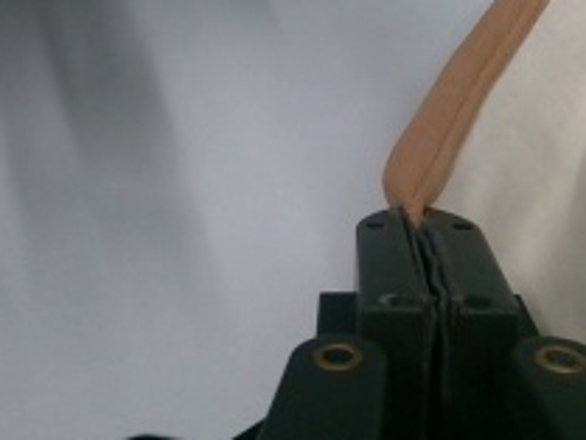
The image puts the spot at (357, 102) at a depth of 15.4 cm.
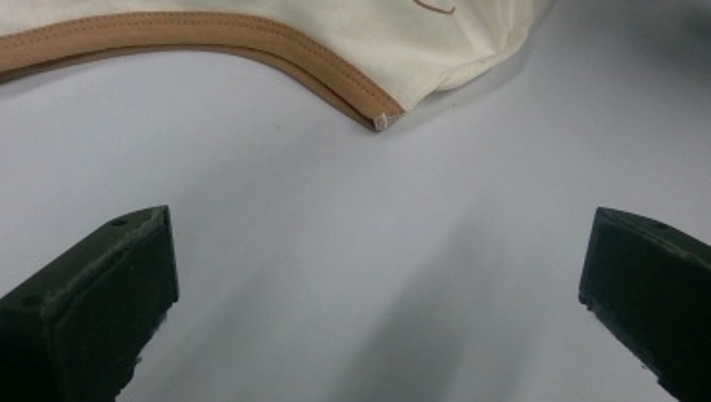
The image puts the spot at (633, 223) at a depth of 7.4 cm.
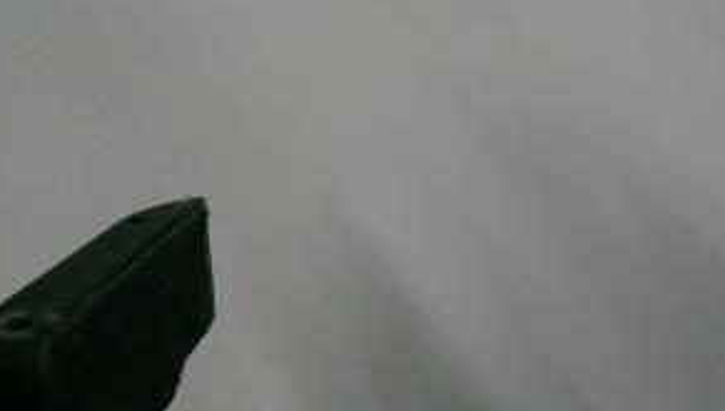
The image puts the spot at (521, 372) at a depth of 14.1 cm.
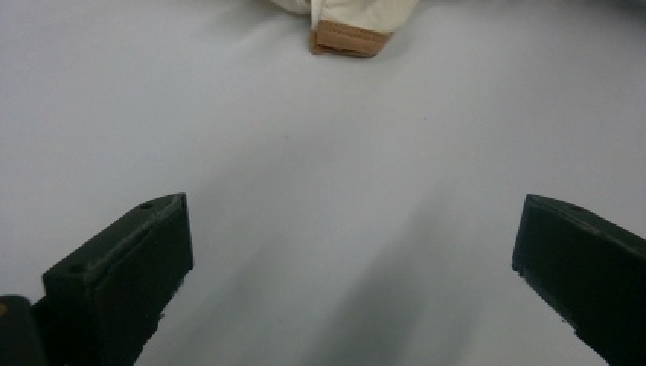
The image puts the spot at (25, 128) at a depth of 13.6 cm.
